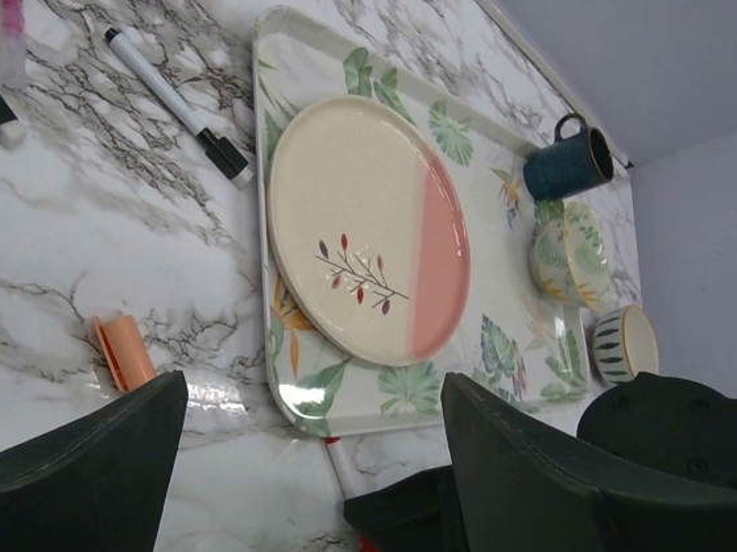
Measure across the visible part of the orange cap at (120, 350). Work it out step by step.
Real span ≈ 1.9 cm
Edge pixels: (106, 356), (142, 341)
Apparent span = √((142 - 106)² + (356 - 341)²) = 39 px
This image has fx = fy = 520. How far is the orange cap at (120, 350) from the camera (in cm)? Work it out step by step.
Depth = focal length × real span / apparent span = 520 × 1.9 / 39 = 25.3 cm
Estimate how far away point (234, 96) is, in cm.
34.5
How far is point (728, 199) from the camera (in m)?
0.810
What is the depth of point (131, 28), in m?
0.303
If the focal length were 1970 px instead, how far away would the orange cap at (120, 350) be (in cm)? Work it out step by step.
Depth = focal length × real span / apparent span = 1970 × 1.9 / 39 = 96.0 cm
